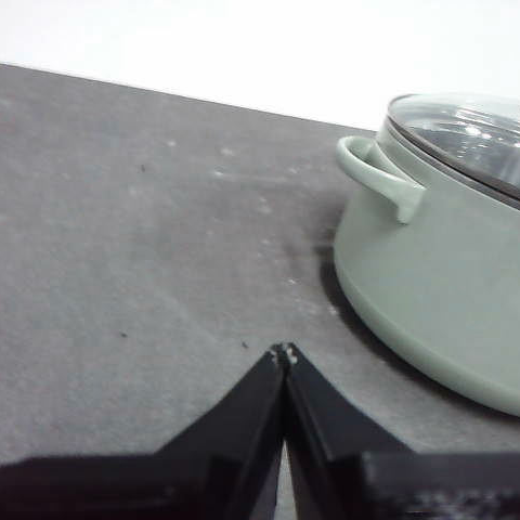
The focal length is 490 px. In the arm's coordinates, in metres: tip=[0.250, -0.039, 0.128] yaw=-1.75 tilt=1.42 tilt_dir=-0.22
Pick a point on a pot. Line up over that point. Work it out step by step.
Pot: at (471, 293)
Spot straight below the gripper: below the picture
Gap right in the picture: about 0.114 m
Gap up in the picture: about 0.121 m
Picture right, in the arm's axes = (cos(yaw), sin(yaw)) = (cos(-1.75), sin(-1.75)) = (-0.178, -0.984)
Picture up, in the arm's axes = (-sin(yaw), cos(yaw)) = (0.984, -0.178)
Move = gap right * picture right + gap up * picture up = 0.114 * (-0.178, -0.984) + 0.121 * (0.984, -0.178) = (0.099, -0.134) m
Target = tip + move = (0.250, -0.039) + (0.099, -0.134) = (0.349, -0.173) m
Length of the move = sqrt(0.099^2 + (-0.134)^2) = 0.167 m
Lined up before the move (within 0.02 m)? 0.167 >= 0.02, so no
